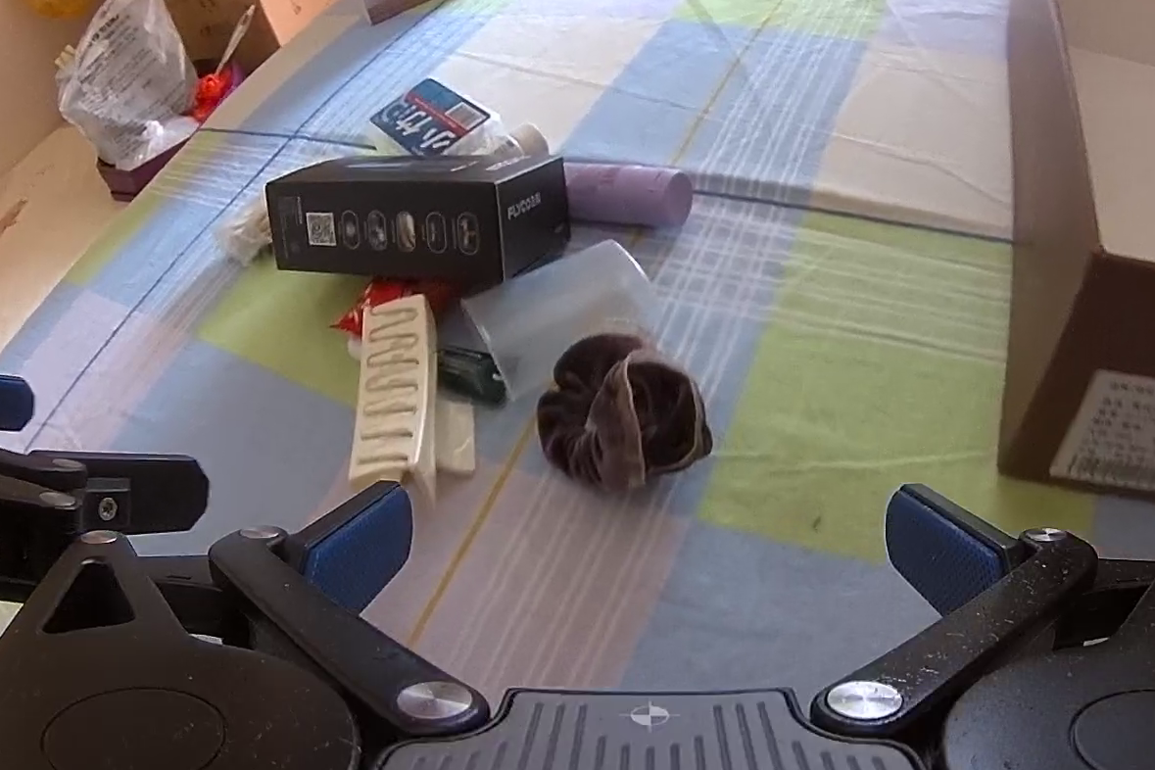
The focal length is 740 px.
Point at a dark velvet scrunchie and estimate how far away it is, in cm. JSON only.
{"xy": [622, 414], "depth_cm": 23.4}
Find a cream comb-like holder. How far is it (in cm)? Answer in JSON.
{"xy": [396, 411], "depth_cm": 25.0}
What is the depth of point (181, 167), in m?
0.480
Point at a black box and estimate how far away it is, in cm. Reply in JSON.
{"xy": [418, 220], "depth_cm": 29.5}
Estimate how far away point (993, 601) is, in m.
0.072
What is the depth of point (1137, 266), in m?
0.156
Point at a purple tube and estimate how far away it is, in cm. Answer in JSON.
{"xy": [635, 195], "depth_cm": 34.4}
